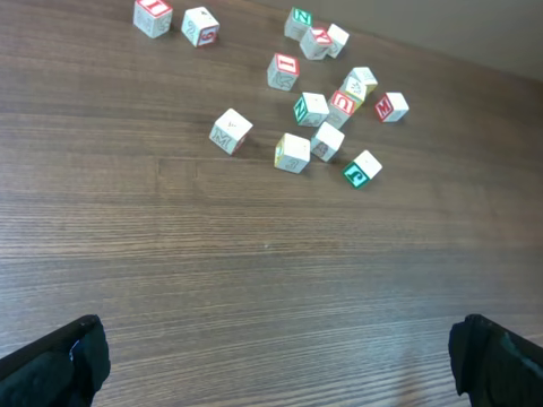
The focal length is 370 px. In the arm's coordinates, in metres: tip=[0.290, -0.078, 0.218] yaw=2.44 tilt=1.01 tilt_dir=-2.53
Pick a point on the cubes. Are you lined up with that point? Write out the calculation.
Cubes: pixel (311, 110)
Going straight down, the gripper lands at: (168, 378)
Offset right in the image ≈ 0.114 m
Offset up in the image ≈ 0.288 m
Image right, in the arm's axes = (cos(yaw), sin(yaw)) = (cos(2.44), sin(2.44)) = (-0.764, 0.645)
Image up, in the arm's axes = (-sin(yaw), cos(yaw)) = (-0.645, -0.764)
Move = offset right · image right + offset up · image up = 0.114 · (-0.764, 0.645) + 0.288 · (-0.645, -0.764) = (-0.273, -0.147) m
Goal = tip + move = (0.290, -0.078) + (-0.273, -0.147) = (0.017, -0.225) m
Length of the move = √((-0.273)² + (-0.147)²) = 0.310 m
Lined up (within 0.02 m)? 0.310 ≥ 0.02, so no
